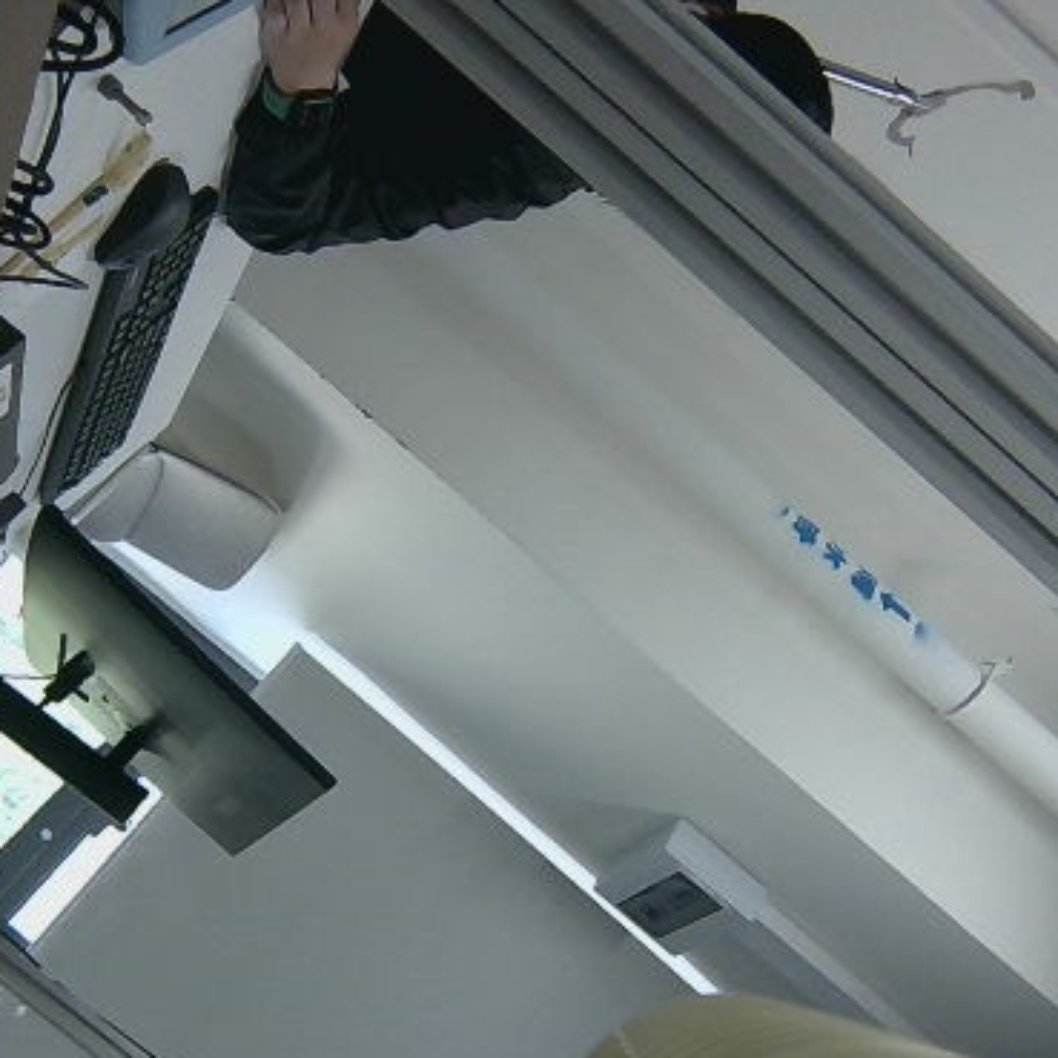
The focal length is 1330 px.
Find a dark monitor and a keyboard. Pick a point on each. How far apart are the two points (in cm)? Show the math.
Dark monitor: pixel (187, 726), depth ≈ 116.5 cm
Keyboard: pixel (136, 305), depth ≈ 127.3 cm
Gap in the image plane ≈ 40.2 cm
Depth gap = 127.3 - 116.5 = 10.8 cm
Distance = √(gap in the image plane² + depth gap²) = √(40.2² + 10.8²) = 41.6 cm
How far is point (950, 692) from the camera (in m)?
2.580
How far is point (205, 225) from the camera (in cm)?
128.2
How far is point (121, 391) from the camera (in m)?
1.439
